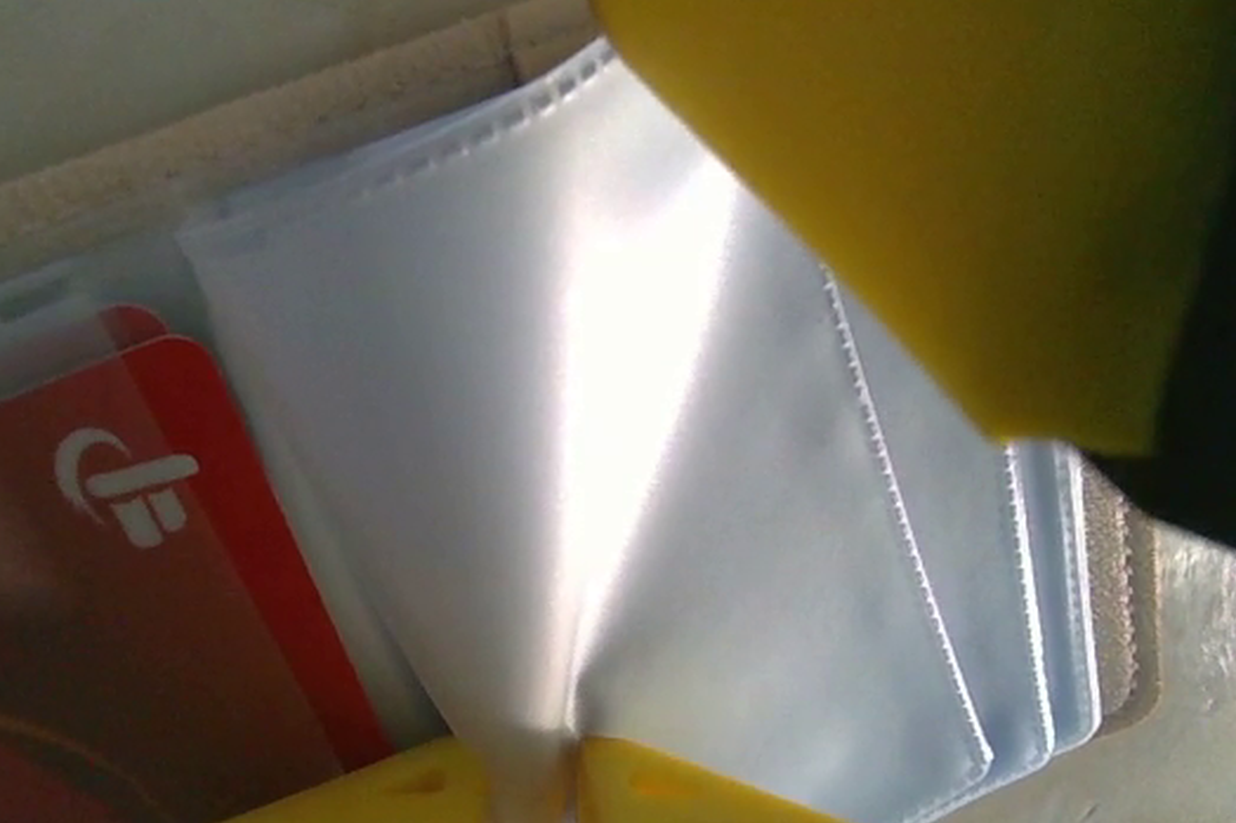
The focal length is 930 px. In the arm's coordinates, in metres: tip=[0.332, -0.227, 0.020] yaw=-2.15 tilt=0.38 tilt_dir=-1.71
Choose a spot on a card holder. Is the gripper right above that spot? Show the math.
Card holder: at (265, 119)
Going straight down, the gripper lands at: (539, 782)
Offset right in the picture ≈ -0.021 m
Offset up in the picture ≈ 0.064 m
Picture right, in the arm's axes = (cos(yaw), sin(yaw)) = (cos(-2.15), sin(-2.15)) = (-0.547, -0.837)
Picture up, in the arm's axes = (-sin(yaw), cos(yaw)) = (0.837, -0.547)
Move = offset right * picture right + offset up * picture up = -0.021 * (-0.547, -0.837) + 0.064 * (0.837, -0.547) = (0.065, -0.017) m
Goal = tip + move = (0.332, -0.227) + (0.065, -0.017) = (0.397, -0.244) m
Distance to move = sqrt(0.065^2 + (-0.017)^2) = 0.067 m
Lined up (within 0.02 m)? 0.067 >= 0.02, so no
